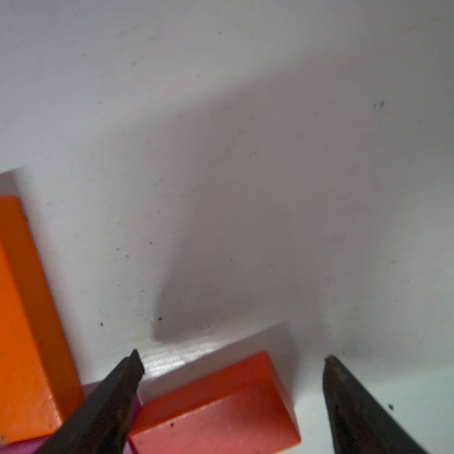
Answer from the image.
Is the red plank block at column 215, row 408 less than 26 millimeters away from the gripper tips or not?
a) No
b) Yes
b) Yes
